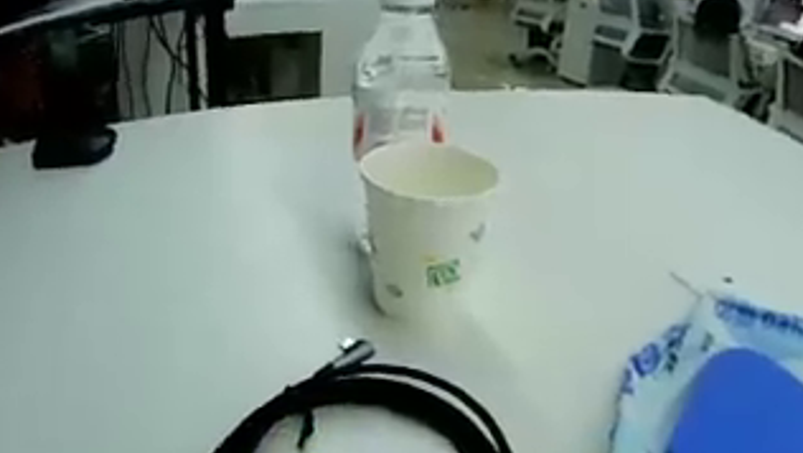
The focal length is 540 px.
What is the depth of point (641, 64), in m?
3.537
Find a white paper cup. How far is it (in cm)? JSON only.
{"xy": [420, 204], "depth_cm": 25.1}
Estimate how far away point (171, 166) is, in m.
0.433
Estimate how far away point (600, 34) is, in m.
3.757
